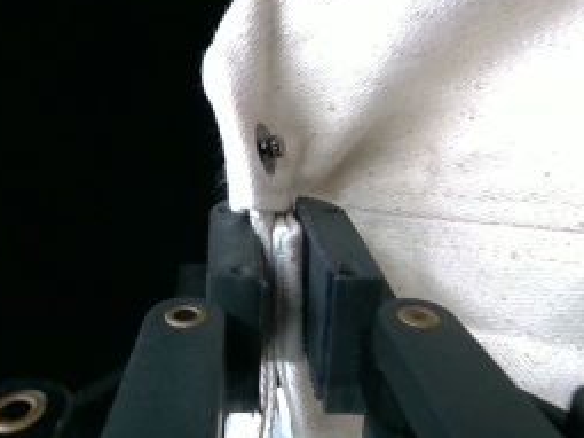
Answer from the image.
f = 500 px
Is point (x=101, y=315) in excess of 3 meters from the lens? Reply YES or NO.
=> NO
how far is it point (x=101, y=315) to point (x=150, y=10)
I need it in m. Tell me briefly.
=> About 0.690 meters apart.
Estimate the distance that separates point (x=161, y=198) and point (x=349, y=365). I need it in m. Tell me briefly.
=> ~1.091 meters
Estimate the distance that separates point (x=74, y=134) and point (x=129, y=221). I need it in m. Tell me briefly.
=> Around 0.227 meters, point to point.
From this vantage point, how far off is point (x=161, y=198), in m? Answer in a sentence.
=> The depth is 1.126 meters.
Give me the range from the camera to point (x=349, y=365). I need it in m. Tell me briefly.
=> About 0.084 meters from the camera.
